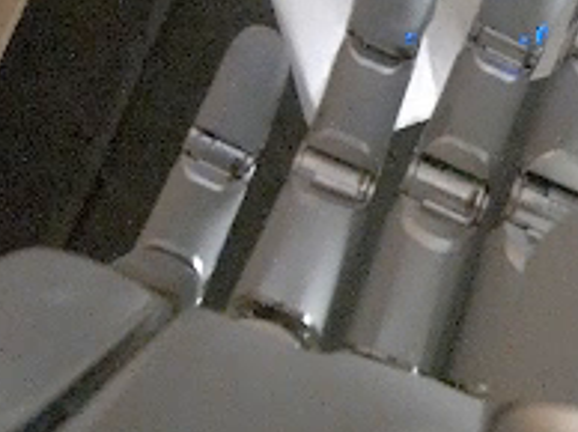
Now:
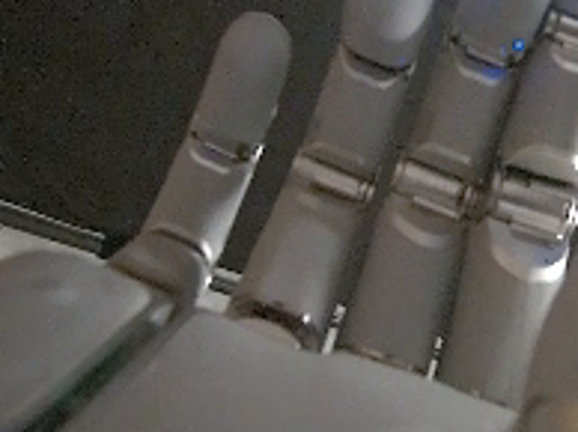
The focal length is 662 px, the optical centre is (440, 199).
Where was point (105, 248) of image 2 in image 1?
hidden
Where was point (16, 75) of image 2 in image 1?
hidden
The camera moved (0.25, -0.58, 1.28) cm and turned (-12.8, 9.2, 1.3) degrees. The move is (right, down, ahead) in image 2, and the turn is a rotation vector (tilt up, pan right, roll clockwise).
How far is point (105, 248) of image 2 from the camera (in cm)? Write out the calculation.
Same point in image 1: hidden, so can't triangulate
Depth by eye ≈ 72.1 cm
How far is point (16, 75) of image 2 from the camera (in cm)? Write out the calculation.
Same point in image 1: hidden, so can't triangulate
Depth by eye ≈ 59.4 cm
